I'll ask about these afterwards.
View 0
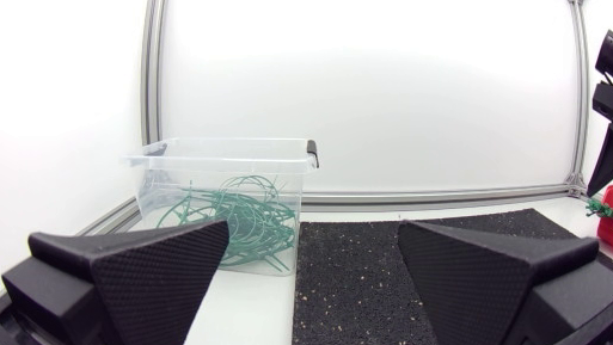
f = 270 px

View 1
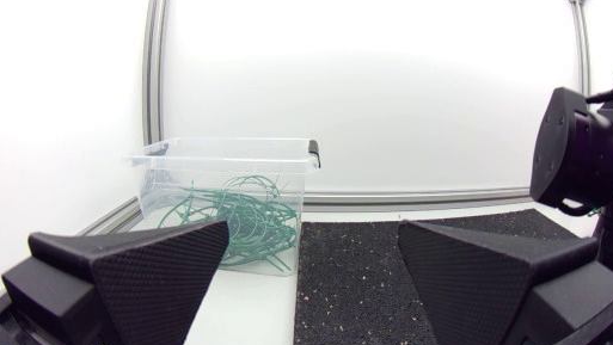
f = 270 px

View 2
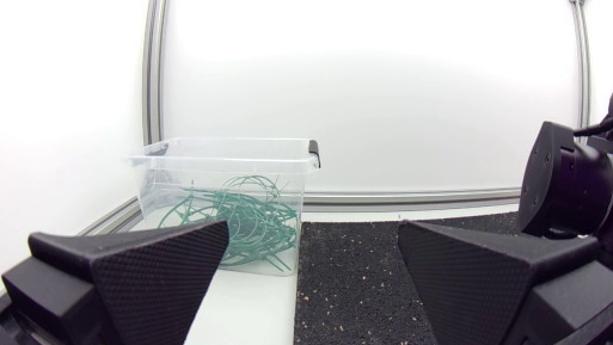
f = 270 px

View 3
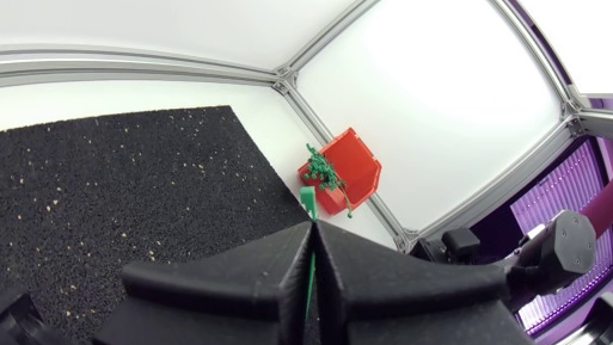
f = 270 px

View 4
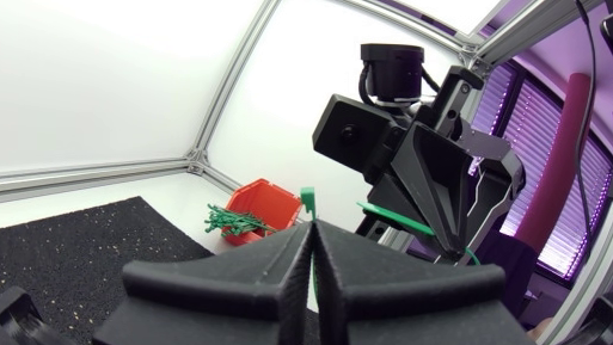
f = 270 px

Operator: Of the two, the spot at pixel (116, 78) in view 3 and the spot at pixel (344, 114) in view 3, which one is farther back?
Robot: The spot at pixel (344, 114) in view 3
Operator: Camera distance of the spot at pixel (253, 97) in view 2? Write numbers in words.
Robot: Five hundred ninety-one millimetres
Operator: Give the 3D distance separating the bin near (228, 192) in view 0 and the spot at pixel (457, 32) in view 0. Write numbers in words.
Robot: Six hundred forty-three millimetres
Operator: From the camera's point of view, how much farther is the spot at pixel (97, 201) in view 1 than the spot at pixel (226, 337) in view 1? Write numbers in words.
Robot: One hundred fifty-nine millimetres
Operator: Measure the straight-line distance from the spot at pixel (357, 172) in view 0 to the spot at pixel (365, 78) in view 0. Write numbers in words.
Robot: Two hundred twenty-one millimetres
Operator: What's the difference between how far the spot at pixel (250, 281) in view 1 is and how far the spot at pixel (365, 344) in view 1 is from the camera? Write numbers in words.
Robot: One hundred twenty-two millimetres
